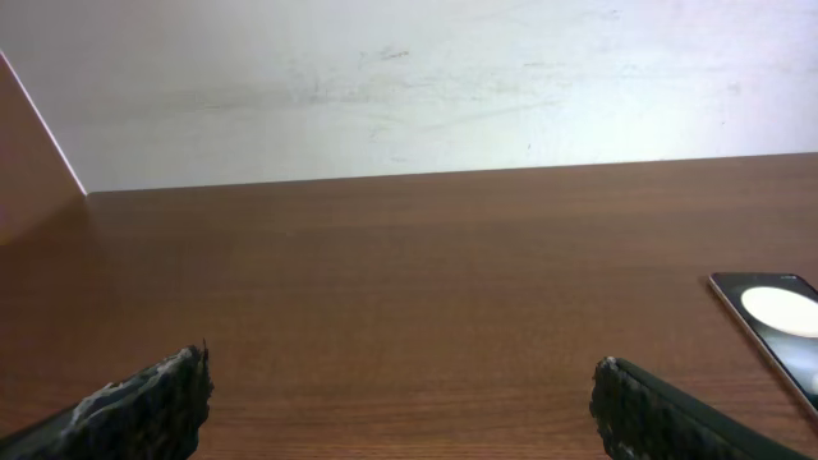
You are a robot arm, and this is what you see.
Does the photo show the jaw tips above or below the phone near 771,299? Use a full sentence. In the photo, the jaw tips are below the phone near 771,299.
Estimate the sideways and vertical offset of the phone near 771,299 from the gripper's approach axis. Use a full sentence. The sideways and vertical offset from the gripper's axis to the phone near 771,299 is 11.7 in right and 5.0 in down.
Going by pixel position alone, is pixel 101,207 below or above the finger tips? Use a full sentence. In the picture, pixel 101,207 is above the finger tips.
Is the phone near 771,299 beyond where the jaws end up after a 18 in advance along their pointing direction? No.
